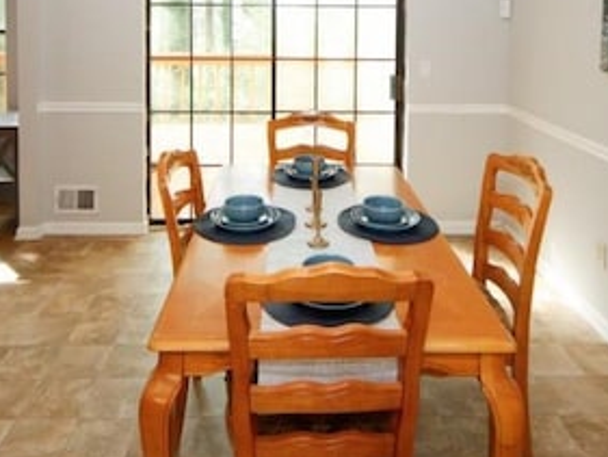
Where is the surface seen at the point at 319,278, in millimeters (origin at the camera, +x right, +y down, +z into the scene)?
(31, 99, 2001)

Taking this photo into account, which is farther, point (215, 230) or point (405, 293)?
point (215, 230)

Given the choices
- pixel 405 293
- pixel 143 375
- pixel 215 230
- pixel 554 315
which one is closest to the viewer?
pixel 405 293

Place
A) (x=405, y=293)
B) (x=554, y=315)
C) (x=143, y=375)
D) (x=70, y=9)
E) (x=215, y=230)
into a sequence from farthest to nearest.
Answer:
1. (x=70, y=9)
2. (x=554, y=315)
3. (x=143, y=375)
4. (x=215, y=230)
5. (x=405, y=293)

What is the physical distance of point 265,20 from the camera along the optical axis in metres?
6.66

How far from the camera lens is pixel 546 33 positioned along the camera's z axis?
554cm

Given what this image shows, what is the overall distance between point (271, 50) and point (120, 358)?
2998 mm

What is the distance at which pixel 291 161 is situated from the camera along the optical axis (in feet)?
14.3

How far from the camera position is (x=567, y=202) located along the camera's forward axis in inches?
202

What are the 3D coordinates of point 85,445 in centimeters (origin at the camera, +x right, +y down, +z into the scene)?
(-75, 74, 344)

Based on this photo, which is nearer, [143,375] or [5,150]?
[143,375]

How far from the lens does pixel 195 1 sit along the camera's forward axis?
6.67 metres

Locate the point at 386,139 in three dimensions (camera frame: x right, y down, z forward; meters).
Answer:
(0.58, -0.63, 6.96)

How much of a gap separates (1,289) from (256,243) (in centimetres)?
272

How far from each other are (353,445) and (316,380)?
0.55 ft

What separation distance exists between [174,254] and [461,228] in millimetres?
3785

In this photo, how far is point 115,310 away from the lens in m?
4.92

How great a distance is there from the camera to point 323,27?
673 cm

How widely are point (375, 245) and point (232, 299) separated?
106cm

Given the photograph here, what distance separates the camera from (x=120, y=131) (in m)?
6.45

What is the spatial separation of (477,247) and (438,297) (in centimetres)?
111

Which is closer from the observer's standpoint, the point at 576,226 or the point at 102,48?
the point at 576,226

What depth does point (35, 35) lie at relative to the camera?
627 centimetres
